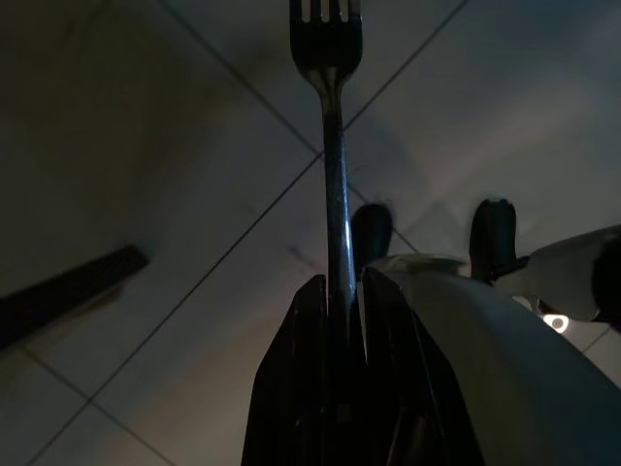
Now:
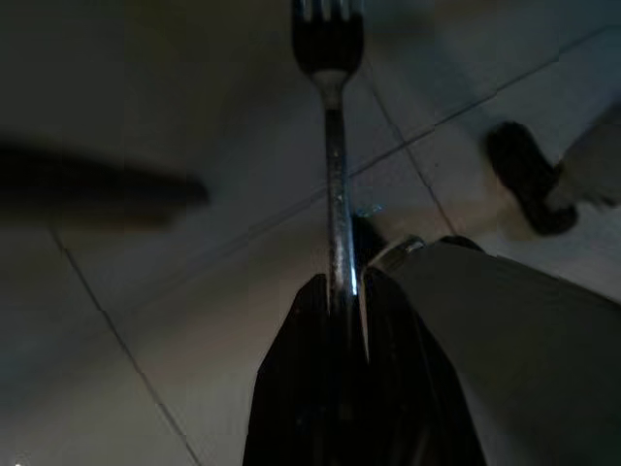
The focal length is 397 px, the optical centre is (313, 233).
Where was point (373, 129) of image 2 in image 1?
[284, 149]
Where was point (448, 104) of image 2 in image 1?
[354, 107]
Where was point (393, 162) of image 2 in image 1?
[313, 177]
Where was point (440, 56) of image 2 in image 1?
hidden
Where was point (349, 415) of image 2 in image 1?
on the gripper
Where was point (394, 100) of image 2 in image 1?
[299, 114]
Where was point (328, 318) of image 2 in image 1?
on the gripper
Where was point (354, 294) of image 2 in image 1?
on the gripper
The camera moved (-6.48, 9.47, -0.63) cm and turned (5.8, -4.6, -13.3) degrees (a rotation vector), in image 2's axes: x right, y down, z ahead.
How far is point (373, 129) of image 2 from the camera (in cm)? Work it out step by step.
Same point in image 1: (284, 149)
Lens distortion: small
Without the rotation = (284, 149) rotated by (-5.8, 4.6, 13.3) degrees = (331, 189)
Shift in y = 189 − 129 = 60 px
Pixels from centre = 189 − 233 = -44 px
Depth = (focal length × move down − pixels from centre × move ahead) ÷ shift = (397 × 9.47 − (-44) × (-0.63)) ÷ 60 = (3759.59 − 27.72) ÷ 60 = 3731.87 ÷ 60 = 62.2 cm
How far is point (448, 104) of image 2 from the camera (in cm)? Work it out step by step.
Same point in image 1: (354, 107)
Lens distortion: small
Without the rotation = (354, 107) rotated by (-5.8, 4.6, 13.3) degrees = (408, 164)
Shift in y = 164 − 104 = 60 px
Pixels from centre = 164 − 233 = -69 px
Depth = (focal length × move down − pixels from centre × move ahead) ÷ shift = (397 × 9.47 − (-69) × (-0.63)) ÷ 60 = (3759.59 − 43.47) ÷ 60 = 3716.12 ÷ 60 = 61.9 cm
